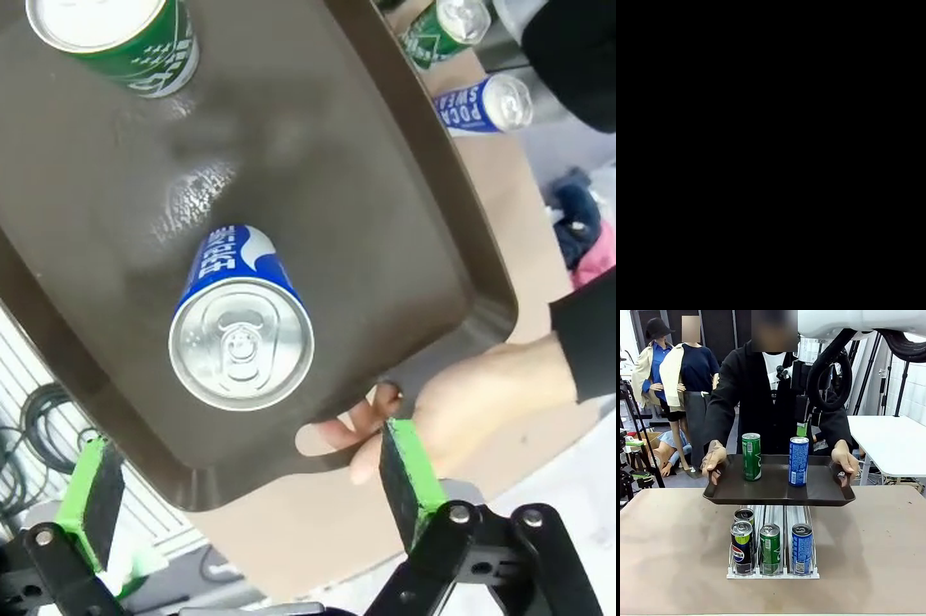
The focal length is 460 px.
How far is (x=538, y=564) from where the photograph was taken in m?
0.082

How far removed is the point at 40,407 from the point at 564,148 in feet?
5.330

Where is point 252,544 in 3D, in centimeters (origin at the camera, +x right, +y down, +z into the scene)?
(-7.4, 33.3, 59.5)

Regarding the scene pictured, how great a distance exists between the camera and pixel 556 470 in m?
1.677

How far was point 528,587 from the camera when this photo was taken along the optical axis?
8.4 cm

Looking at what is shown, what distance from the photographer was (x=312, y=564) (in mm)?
620

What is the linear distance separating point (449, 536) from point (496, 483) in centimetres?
62.3

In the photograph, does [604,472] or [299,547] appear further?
[604,472]

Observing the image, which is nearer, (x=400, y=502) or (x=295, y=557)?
(x=400, y=502)

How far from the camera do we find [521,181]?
503 mm

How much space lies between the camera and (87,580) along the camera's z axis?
0.081 m

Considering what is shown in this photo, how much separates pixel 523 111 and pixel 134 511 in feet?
2.628

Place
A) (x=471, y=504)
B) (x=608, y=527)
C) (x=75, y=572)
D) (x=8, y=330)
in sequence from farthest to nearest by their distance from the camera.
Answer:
(x=608, y=527) → (x=8, y=330) → (x=471, y=504) → (x=75, y=572)

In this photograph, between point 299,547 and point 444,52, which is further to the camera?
point 299,547

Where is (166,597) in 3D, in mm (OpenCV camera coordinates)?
(-597, 1261, 1687)

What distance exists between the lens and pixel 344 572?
2.084ft

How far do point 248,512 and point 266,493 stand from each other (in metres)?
0.041

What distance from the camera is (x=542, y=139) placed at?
132.7 centimetres

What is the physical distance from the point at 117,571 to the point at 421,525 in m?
0.782

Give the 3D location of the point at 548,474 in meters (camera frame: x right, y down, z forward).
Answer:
(1.020, 0.682, 1.690)

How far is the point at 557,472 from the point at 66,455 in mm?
1805

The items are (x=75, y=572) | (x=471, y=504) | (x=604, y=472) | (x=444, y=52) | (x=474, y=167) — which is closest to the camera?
(x=75, y=572)

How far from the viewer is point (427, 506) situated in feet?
0.353
